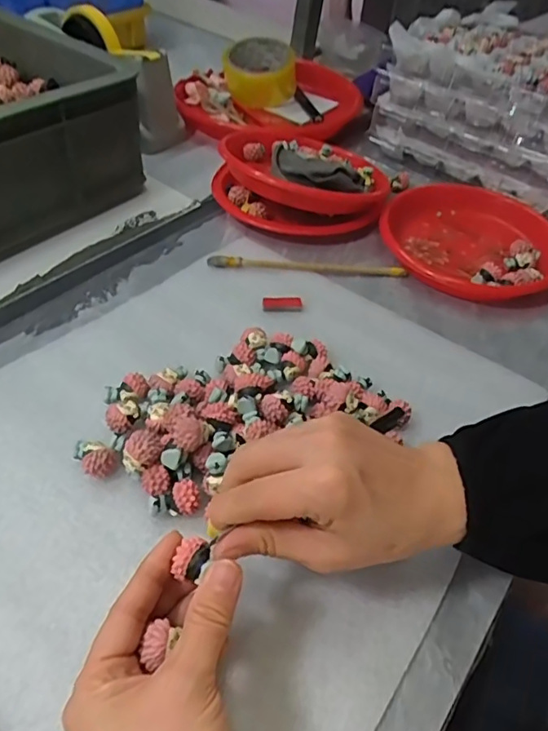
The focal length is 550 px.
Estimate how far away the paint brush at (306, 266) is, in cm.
50.7
